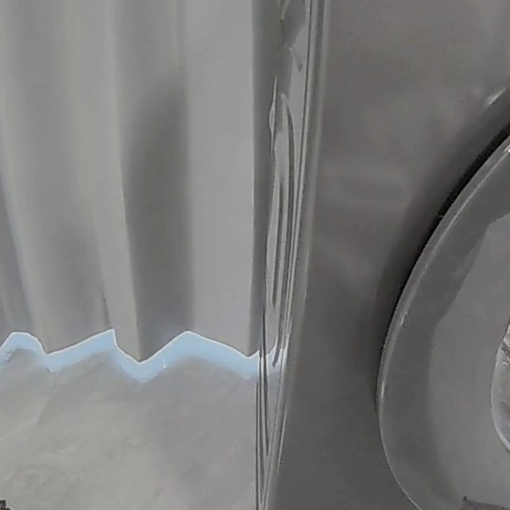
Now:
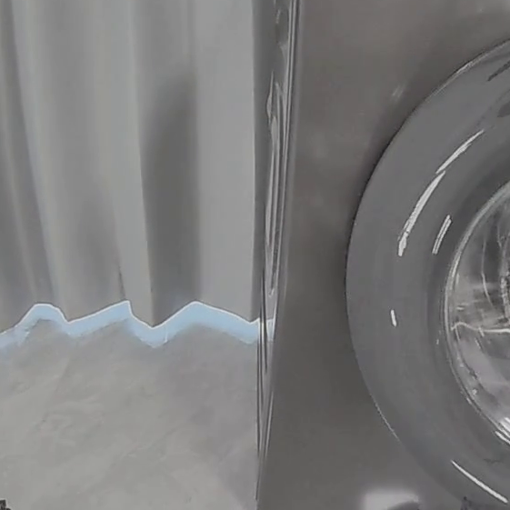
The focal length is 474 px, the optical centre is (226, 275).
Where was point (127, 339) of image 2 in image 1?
[112, 374]
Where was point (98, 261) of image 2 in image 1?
[79, 287]
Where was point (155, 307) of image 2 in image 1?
[141, 341]
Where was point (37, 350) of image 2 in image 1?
[12, 387]
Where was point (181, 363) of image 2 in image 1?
[171, 406]
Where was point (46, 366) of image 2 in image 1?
[21, 408]
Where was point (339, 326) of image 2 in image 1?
[363, 423]
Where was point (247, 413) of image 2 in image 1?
[245, 468]
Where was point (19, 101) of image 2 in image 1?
out of view
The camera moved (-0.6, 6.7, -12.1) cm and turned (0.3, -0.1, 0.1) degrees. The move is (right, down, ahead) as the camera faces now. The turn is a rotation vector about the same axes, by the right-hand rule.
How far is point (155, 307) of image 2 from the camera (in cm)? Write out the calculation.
Match in image 1: (141, 341)
Lens distortion: small
Without the rotation = (141, 341) rotated by (-0.3, 0.1, -0.1) degrees = (142, 344)
Disparity in y = 344 - 307 = 37 px
Pixels from centre = 344 - 275 = 69 px
Depth = (focal length × move down - pixels from centre × move ahead) / disparity = (474 × 6.7 - 69 × (-12.1)) / 37 = (3175.8 - (-834.9)) / 37 = 4010.7 / 37 = 108.4 cm
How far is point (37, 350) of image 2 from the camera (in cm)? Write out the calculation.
Match in image 1: (12, 387)
Lens distortion: too large to triangulate
Depth ≈ 103.2 cm
